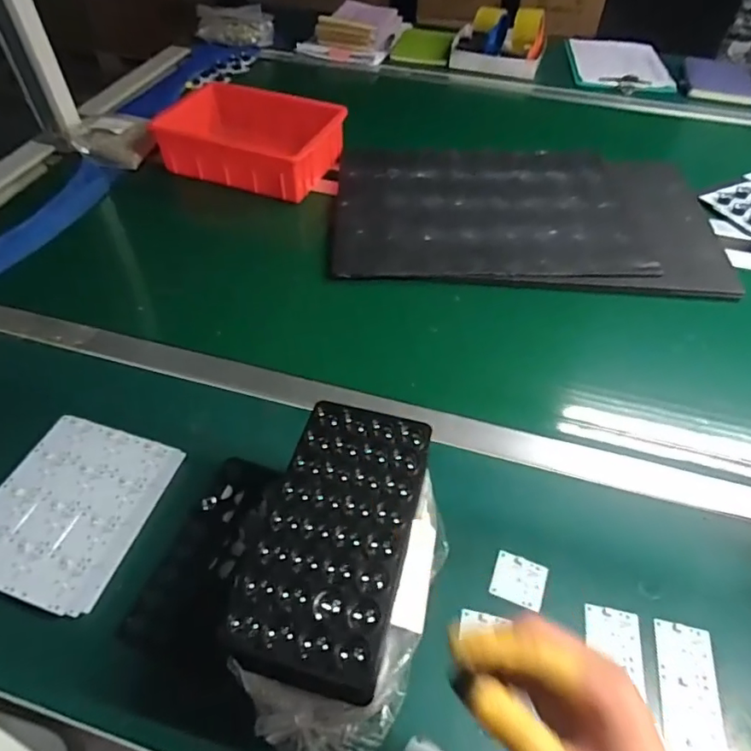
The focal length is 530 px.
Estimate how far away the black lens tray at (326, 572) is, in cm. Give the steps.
Opposite edges: (357, 407), (291, 687)
Real size ≈ 20.6 cm
Apparent size = sqrt((357 - 291)^2 + (687 - 407)^2) = 288 px
Depth = focal length * real size / apparent size = 530 * 20.6 / 288 = 37.9 cm
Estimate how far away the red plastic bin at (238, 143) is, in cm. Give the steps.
Opposite edges: (151, 123), (339, 158)
Real size ≈ 34.7 cm
Apparent size = sqrt((339 - 151)^2 + (158 - 123)^2) = 191 px
Depth = focal length * real size / apparent size = 530 * 34.7 / 191 = 96.3 cm
